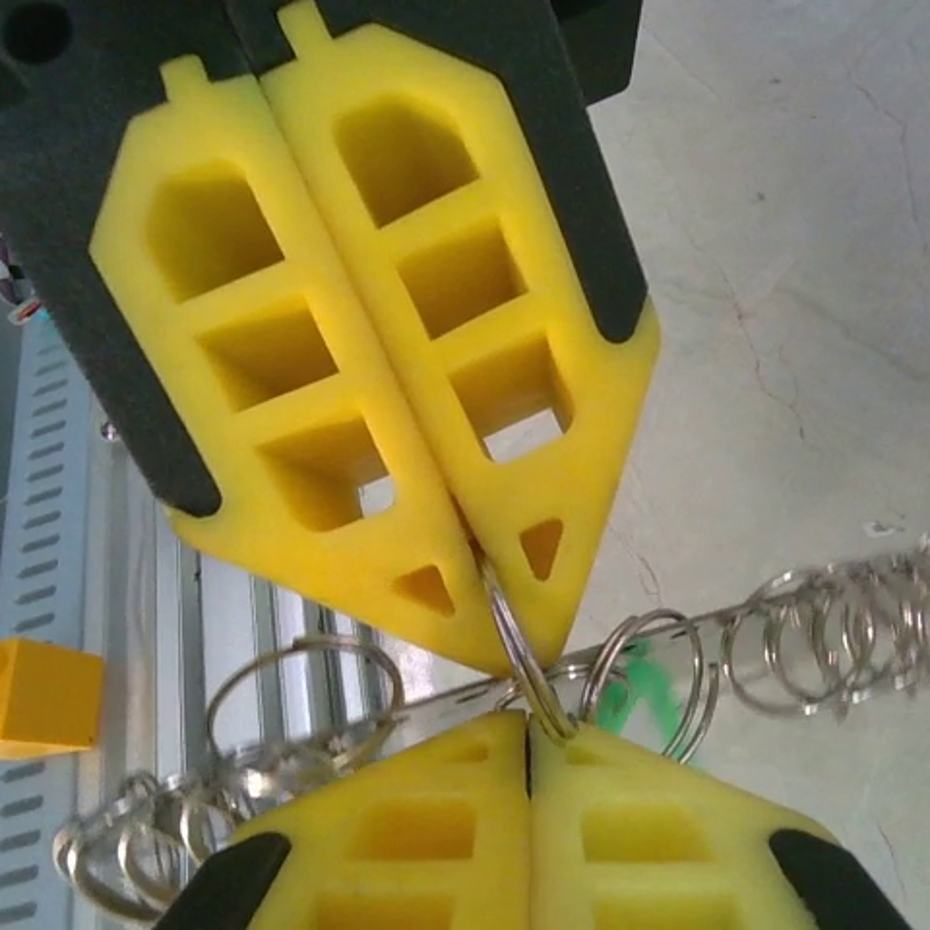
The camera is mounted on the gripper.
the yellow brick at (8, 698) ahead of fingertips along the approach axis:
4 inches
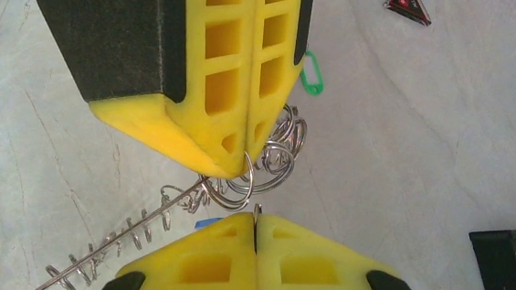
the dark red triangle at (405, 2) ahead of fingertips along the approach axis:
15 inches
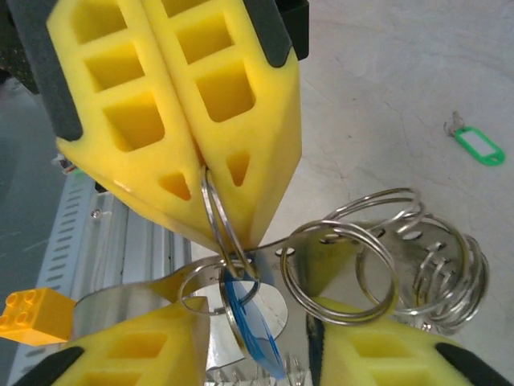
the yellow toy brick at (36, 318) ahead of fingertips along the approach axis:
4 inches
